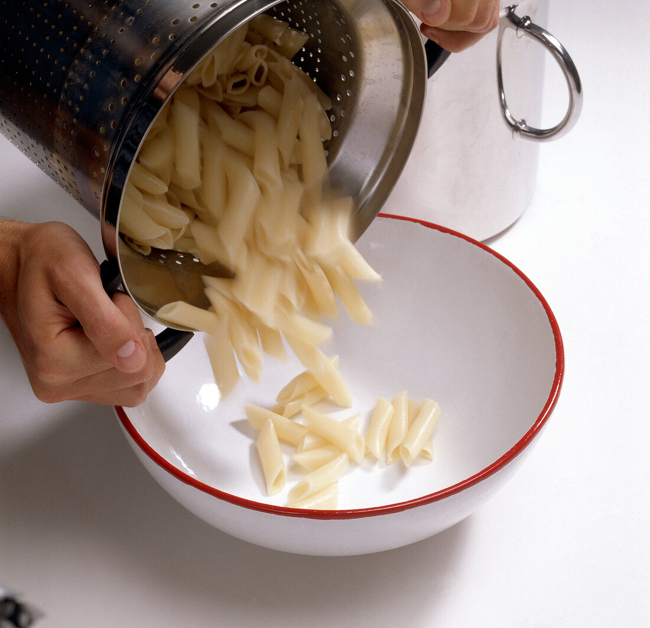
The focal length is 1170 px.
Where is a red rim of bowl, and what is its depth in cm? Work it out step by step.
Location: (410, 503)
Opposite edges: (183, 483), (564, 360)
Size in the image = √((564 − 183)² + (483 − 360)²) = 400 px
Actual size ≈ 24.6 cm
Depth = focal length × actual size ÷ size in the image = 1170 × 24.6 ÷ 400 = 72.0 cm
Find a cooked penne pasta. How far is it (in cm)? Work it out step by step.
Location: (271, 458)
Opposite edges: (265, 421), (277, 493)
Size in the image = √((277 − 265)² + (493 − 421)²) = 73 px
Actual size ≈ 5.3 cm
Depth = focal length × actual size ÷ size in the image = 1170 × 5.3 ÷ 73 = 84.9 cm
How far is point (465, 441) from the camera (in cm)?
86.9
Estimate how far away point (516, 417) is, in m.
0.84
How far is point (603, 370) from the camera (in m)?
0.92
